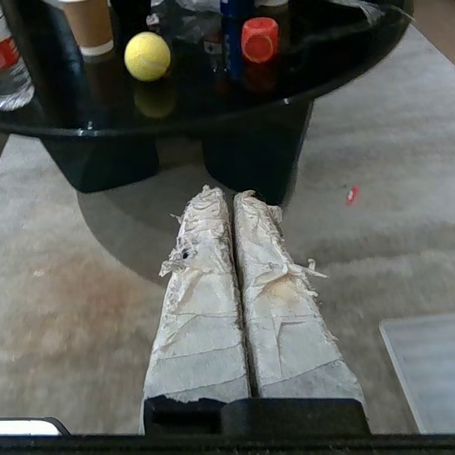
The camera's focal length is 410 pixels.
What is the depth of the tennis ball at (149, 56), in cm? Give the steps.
Real size ~ 6.4 cm
Edges: (124, 56), (170, 56)
Size in the image = 170 - 124 = 46 px
Distance = focal length * real size / size in the image = 410 * 6.4 / 46 = 57.0 cm
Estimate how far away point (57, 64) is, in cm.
68.7
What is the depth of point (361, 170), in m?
1.05
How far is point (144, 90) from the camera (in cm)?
59.2
